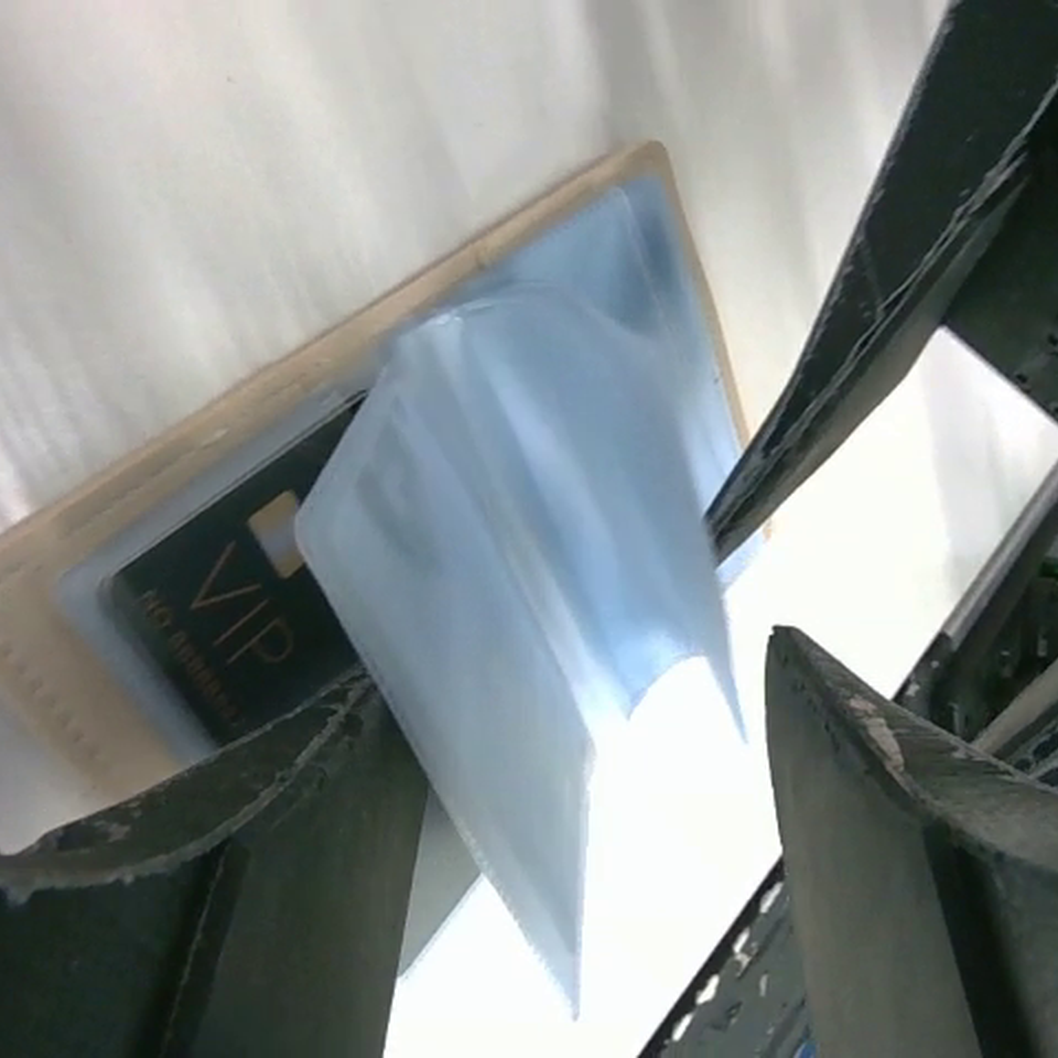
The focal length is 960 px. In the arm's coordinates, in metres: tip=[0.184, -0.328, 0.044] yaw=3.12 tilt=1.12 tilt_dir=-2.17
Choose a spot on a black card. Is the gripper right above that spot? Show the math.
Black card: at (221, 607)
Spot straight below the gripper: (491, 636)
Error right in the picture: about -0.045 m
Error up in the picture: about 0.009 m
Picture right, in the arm's axes = (cos(yaw), sin(yaw)) = (cos(3.12), sin(3.12)) = (-1.000, 0.022)
Picture up, in the arm's axes = (-sin(yaw), cos(yaw)) = (-0.022, -1.000)
Move = error right * picture right + error up * picture up = -0.045 * (-1.000, 0.022) + 0.009 * (-0.022, -1.000) = (0.045, -0.010) m
New position = tip + move = (0.184, -0.328) + (0.045, -0.010) = (0.229, -0.338) m
Length of the move = sqrt(0.045^2 + (-0.010)^2) = 0.046 m
Lined up (within 0.02 m)? 0.046 >= 0.02, so no
